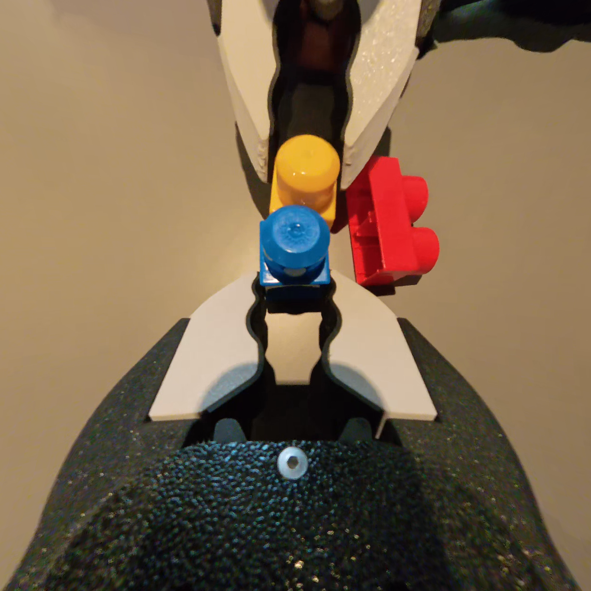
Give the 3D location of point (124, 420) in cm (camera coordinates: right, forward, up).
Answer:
(-4.2, 6.1, -3.1)

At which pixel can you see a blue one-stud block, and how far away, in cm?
(294, 246), 8.9 cm

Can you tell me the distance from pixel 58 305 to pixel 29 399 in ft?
0.161

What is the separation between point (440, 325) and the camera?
0.148 meters

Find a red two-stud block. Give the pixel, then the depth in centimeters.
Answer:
(390, 220), 12.4 centimeters

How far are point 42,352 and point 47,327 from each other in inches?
0.53

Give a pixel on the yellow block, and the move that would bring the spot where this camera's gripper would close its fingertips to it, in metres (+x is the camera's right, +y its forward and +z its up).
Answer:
(305, 179), offset (0.004, -0.046, 0.036)

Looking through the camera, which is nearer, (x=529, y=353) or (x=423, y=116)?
(x=529, y=353)

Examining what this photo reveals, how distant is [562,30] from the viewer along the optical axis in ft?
0.660

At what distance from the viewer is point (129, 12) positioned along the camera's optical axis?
182 mm

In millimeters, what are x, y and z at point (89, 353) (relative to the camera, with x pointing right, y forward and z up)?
(-111, 134, -31)

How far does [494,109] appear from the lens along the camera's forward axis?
0.182 meters

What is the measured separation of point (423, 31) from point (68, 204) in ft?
0.651

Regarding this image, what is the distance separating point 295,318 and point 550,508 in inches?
6.58

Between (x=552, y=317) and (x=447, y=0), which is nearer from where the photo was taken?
(x=552, y=317)

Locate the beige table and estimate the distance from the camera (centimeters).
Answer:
(112, 191), 15.4 centimeters

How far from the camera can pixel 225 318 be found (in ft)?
0.308

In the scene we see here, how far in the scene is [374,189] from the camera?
12.6cm

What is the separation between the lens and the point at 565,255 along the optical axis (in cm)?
16.1

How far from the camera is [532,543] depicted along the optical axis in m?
0.044

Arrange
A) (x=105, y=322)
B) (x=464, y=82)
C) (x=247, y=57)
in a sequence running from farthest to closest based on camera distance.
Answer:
1. (x=464, y=82)
2. (x=105, y=322)
3. (x=247, y=57)
